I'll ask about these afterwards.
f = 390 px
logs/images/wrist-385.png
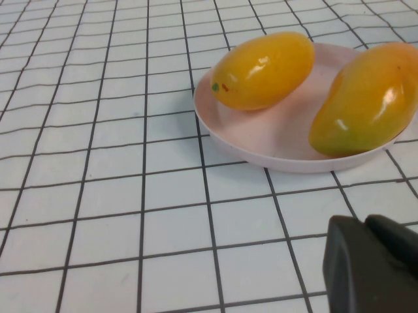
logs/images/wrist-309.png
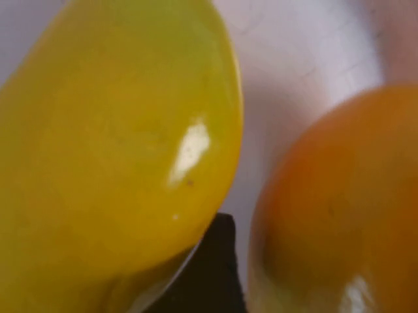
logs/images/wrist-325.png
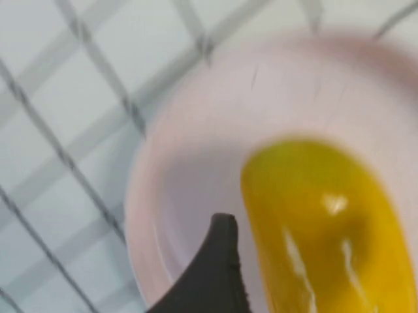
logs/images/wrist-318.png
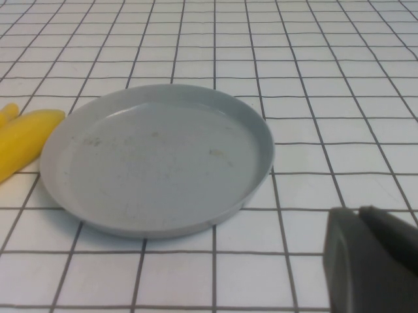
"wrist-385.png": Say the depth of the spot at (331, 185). 28.9 centimeters.
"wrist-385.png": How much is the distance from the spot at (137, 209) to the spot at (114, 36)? 31.4 centimeters.
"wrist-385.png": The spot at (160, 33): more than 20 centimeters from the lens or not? Yes.
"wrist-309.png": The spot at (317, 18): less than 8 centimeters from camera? No.
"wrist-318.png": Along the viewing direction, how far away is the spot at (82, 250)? 28.3 centimeters.
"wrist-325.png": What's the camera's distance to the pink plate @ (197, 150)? 21.3 centimeters.
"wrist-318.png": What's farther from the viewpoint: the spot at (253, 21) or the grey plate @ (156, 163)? The spot at (253, 21).
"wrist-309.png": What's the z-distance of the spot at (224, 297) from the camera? 6.9 centimeters.
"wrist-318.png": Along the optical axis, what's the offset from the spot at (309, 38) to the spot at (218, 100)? -16.2 centimeters.
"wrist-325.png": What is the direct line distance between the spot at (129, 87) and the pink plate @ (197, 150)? 4.9 centimeters.
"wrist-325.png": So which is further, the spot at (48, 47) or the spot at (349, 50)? The spot at (48, 47).
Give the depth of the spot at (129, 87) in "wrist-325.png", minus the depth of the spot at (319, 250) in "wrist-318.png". -7.2 centimeters.
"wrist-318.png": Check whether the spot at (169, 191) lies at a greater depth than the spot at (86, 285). Yes.
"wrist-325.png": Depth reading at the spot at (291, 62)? 18.7 centimeters.
